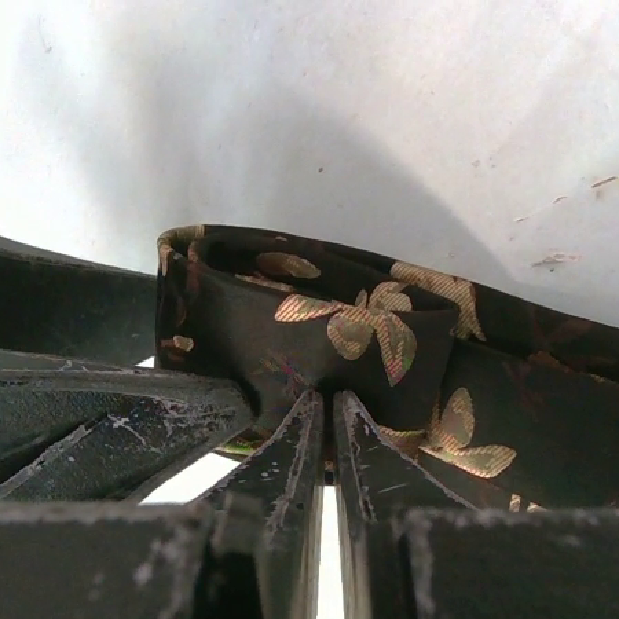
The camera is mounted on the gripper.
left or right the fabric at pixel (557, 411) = right
